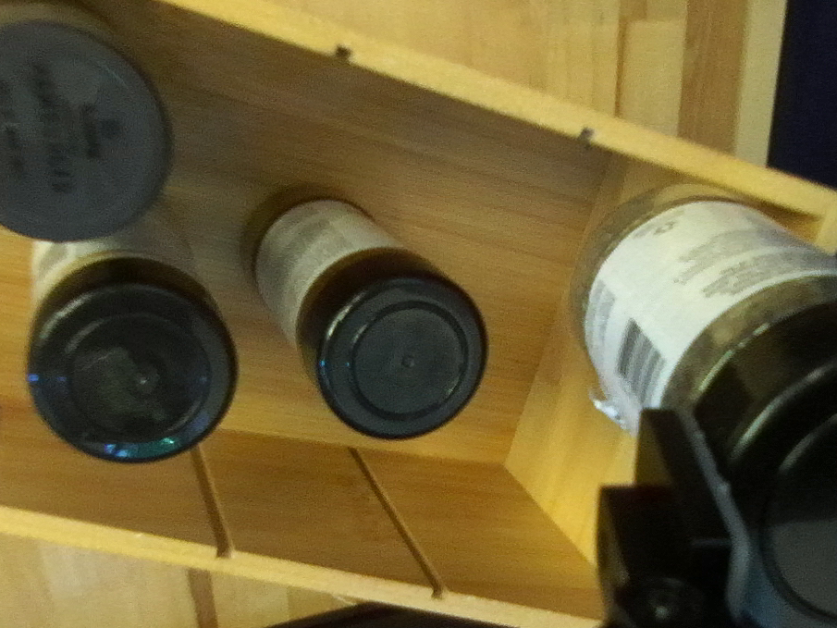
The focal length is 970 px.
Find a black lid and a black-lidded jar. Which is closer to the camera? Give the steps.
Black lid: pixel (49, 129), depth ≈ 18.6 cm
Black-lidded jar: pixel (382, 324), depth ≈ 23.6 cm
Comparison: 18.6 < 23.6
Closer: black lid
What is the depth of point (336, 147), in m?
0.321
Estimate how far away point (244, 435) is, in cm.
34.8
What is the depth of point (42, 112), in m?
0.184
